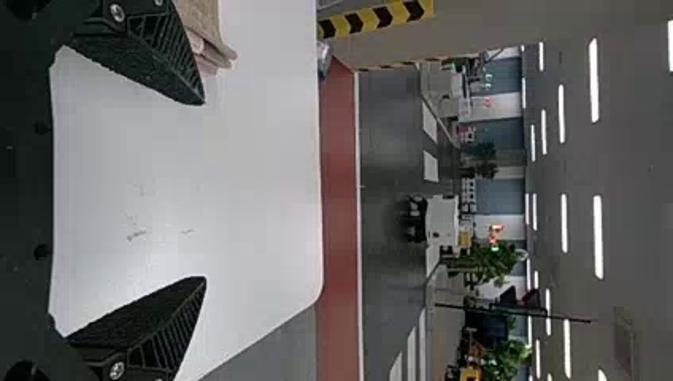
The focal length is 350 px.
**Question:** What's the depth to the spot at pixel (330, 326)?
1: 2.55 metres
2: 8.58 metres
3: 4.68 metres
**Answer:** 1

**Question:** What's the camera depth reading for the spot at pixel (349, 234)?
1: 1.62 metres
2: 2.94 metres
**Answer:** 2

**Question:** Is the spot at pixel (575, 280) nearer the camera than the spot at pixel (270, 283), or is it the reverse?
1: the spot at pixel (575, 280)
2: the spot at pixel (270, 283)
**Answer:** 2

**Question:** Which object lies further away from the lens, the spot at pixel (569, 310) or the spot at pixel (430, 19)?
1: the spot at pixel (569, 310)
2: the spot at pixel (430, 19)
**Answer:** 1

